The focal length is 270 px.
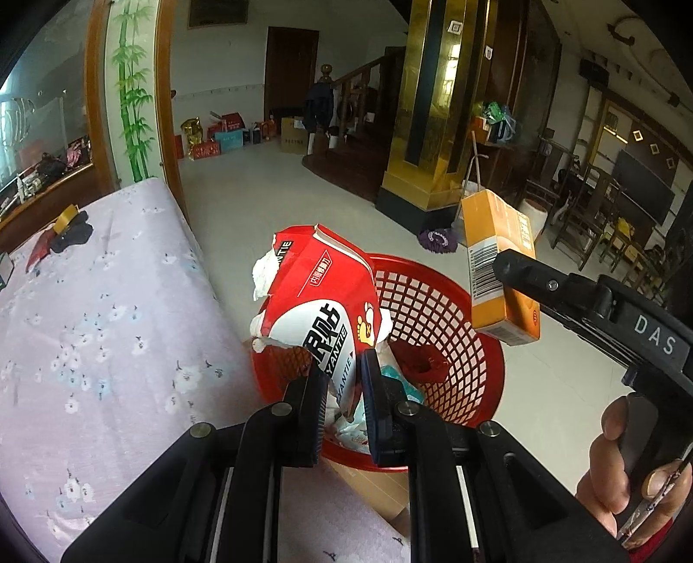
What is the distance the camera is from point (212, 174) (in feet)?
8.51

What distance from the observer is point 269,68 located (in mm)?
3103

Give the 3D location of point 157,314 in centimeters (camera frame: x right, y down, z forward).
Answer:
(-19.3, 2.7, 22.5)

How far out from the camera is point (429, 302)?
27.9 cm

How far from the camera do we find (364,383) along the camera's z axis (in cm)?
10.2

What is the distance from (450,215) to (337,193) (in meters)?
1.01

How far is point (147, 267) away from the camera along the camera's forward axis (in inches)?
10.87

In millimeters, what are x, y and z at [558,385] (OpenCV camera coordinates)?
(1153, 523, 1016)

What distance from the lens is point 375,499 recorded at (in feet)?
0.79

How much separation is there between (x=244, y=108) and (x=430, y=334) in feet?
15.20

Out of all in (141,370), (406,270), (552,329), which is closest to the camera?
(141,370)

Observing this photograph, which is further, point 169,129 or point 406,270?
point 169,129

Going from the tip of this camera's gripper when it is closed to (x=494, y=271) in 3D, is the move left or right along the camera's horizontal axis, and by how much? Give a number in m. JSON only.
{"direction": "right", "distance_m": 0.086}

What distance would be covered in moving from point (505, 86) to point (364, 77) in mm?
1519

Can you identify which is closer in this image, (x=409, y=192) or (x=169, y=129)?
(x=169, y=129)

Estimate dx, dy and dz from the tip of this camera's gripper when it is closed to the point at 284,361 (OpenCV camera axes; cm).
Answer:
(-4.6, 2.1, 6.4)

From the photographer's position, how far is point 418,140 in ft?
5.04

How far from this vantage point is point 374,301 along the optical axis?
140 millimetres

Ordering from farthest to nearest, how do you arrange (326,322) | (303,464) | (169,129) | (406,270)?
(169,129) > (406,270) > (326,322) > (303,464)

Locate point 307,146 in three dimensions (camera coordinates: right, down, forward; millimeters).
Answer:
(-463, -1774, 2977)

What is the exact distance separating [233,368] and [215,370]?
0.61 inches

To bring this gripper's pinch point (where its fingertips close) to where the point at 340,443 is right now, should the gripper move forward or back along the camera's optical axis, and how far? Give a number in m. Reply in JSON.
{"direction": "forward", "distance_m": 0.064}

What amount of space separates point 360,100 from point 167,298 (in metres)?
3.17

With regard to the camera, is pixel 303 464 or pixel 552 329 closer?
pixel 303 464

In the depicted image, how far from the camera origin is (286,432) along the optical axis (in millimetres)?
72

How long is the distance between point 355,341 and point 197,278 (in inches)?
9.12

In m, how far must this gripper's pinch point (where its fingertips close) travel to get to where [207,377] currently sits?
0.12
